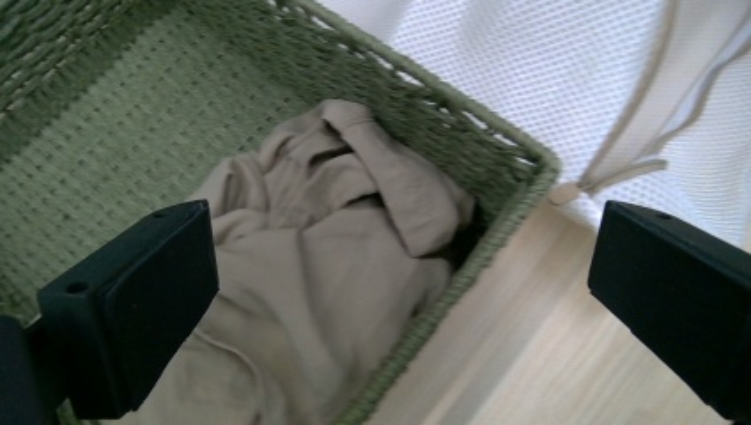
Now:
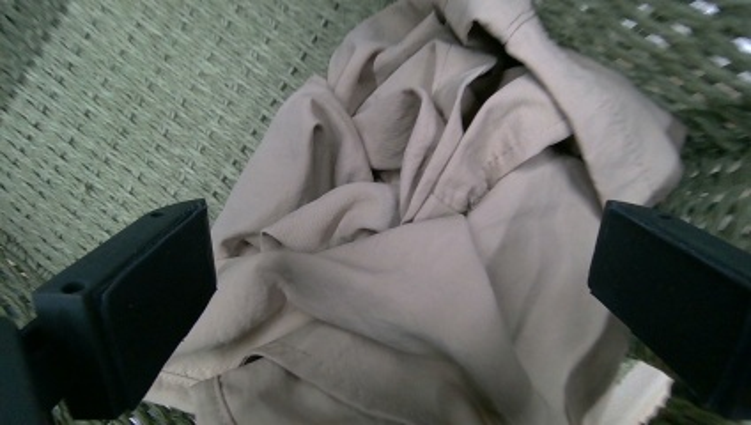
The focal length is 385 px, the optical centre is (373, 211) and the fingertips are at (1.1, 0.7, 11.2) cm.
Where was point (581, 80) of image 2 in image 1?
[389, 159]
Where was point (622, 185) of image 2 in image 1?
[416, 226]
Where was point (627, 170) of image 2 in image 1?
[420, 217]
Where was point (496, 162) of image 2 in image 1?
[332, 203]
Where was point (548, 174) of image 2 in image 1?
[368, 214]
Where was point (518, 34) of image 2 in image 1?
[348, 129]
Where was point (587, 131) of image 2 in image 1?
[386, 188]
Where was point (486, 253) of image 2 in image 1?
[311, 254]
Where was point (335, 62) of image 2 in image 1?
[264, 143]
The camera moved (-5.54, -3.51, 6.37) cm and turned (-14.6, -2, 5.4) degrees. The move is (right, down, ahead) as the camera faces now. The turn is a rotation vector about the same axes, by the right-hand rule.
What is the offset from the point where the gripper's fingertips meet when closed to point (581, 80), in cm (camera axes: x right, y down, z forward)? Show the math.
Same point in image 1: (389, 159)
Lens distortion: small
Without the rotation = (389, 159) rotated by (14.6, 2, -5.4) degrees = (394, 51)
Parallax in x = 394 - 581 = -187 px
Pixels from centre = 394 - 373 = 21 px
Depth = (focal length · move right - pixels from centre · move ahead) / parallax = (385 · (-5.54) - 21 · 6.37) / (-187) = (-2132.9 - 133.77) / (-187) = -2266.67 / (-187) = 12.1 cm
Right of the camera = (x - centre x) · depth / focal length = (581 - 373) · 12.1 / 385 = 6.5 cm
Down from the camera = (y - centre y) · depth / focal length = (80 - 211) · 12.1 / 385 = -4.1 cm
Offset = (right, down, depth) - fingertips = (6.5, -4.1, 12.1) - (1.1, 0.7, 11.2) = (5.4, -4.8, 0.9) cm
Is that point where the fingertips would close? no
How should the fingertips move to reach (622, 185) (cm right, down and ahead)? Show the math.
Same point in image 1: (416, 226)
Lens distortion: small
Without the rotation = (416, 226) rotated by (14.6, 2, -5.4) degrees = (427, 122)
Parallax in x = 427 - 622 = -195 px
Pixels from centre = 427 - 373 = 54 px
Depth = (focal length · move right - pixels from centre · move ahead) / parallax = (385 · (-5.54) - 54 · 6.37) / (-195) = (-2132.9 - 343.98) / (-195) = -2476.88 / (-195) = 12.7 cm
Right of the camera = (x - centre x) · depth / focal length = (622 - 373) · 12.7 / 385 = 8.2 cm
Down from the camera = (y - centre y) · depth / focal length = (185 - 211) · 12.7 / 385 = -0.9 cm
Offset = (right, down, depth) - fingertips = (8.2, -0.9, 12.7) - (1.1, 0.7, 11.2) = (7.1, -1.6, 1.5) cm
Is that point where the fingertips would close? no
